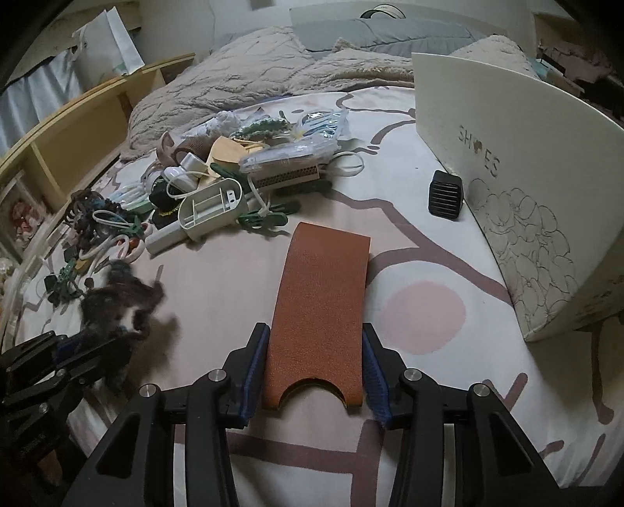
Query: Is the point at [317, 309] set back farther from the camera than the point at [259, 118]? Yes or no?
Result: no
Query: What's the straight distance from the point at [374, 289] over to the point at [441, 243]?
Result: 0.059 m
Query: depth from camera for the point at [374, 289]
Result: 0.134 m
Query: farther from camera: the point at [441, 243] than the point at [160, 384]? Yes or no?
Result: yes
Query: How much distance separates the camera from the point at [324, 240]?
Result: 0.133 m
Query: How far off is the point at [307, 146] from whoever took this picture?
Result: 0.165 m
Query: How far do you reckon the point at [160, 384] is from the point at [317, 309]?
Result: 0.108 m
